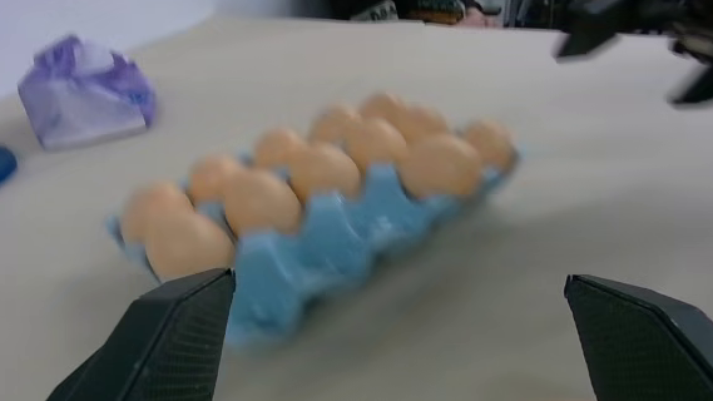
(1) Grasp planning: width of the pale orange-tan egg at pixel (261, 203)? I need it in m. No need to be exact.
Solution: roughly 0.04 meters
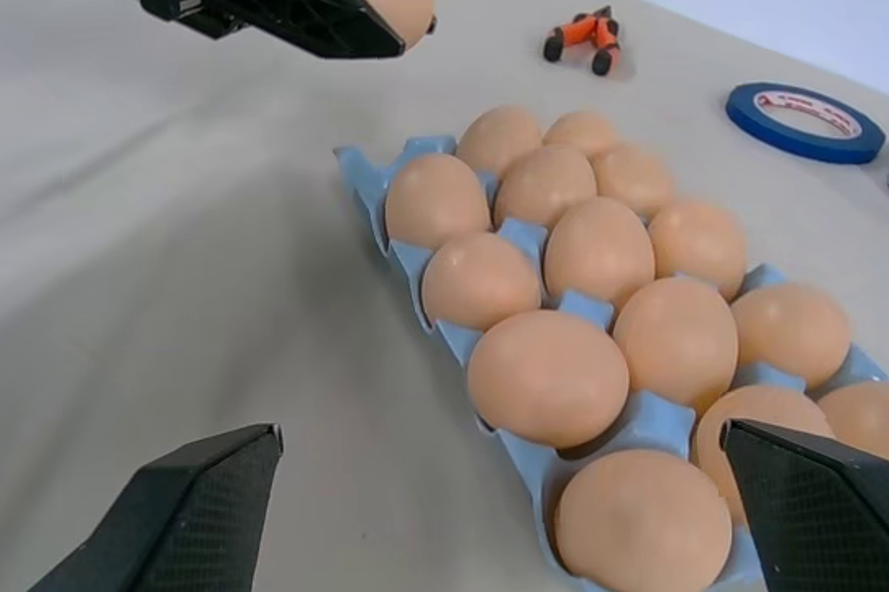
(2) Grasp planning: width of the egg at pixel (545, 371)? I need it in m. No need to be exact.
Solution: roughly 0.05 meters
